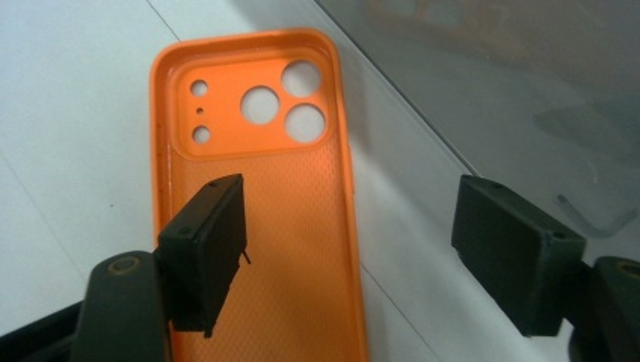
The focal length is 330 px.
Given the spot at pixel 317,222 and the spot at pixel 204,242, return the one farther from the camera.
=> The spot at pixel 317,222
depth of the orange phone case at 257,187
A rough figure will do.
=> About 133 millimeters
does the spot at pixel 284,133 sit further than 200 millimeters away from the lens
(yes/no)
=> No
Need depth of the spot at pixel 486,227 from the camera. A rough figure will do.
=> About 86 millimeters
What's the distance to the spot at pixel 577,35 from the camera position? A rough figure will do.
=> About 134 millimeters
